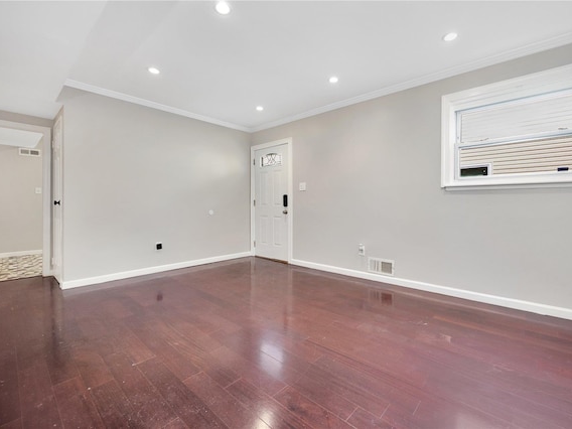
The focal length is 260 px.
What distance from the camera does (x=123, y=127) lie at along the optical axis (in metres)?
3.80

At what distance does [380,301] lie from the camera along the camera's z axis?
9.26 feet

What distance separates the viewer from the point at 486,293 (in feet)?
8.75

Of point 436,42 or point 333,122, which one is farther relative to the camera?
point 333,122

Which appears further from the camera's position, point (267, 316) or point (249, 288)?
point (249, 288)

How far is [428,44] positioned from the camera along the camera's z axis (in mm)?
2411

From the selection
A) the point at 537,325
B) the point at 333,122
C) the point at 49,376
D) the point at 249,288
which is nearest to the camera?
the point at 49,376

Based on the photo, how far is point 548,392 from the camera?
141 centimetres

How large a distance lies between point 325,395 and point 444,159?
8.95 feet

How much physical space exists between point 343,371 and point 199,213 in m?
3.69

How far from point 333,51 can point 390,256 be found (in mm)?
2505

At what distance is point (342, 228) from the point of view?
391 centimetres

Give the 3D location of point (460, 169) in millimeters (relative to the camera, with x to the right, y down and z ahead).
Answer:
(2014, -515, 2877)

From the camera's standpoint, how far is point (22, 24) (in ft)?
6.46

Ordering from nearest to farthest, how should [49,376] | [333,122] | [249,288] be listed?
[49,376], [249,288], [333,122]

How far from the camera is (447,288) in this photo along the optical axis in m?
2.92

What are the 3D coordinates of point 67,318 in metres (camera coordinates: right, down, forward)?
(-2.04, 0.98, 2.57)

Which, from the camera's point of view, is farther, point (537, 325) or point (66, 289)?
point (66, 289)

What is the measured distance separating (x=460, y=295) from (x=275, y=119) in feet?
12.8

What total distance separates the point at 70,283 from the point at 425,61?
195 inches

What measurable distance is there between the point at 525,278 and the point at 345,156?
2.53m

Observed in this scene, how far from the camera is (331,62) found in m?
2.79

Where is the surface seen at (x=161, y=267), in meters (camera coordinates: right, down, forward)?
(-1.94, 0.83, 4.22)
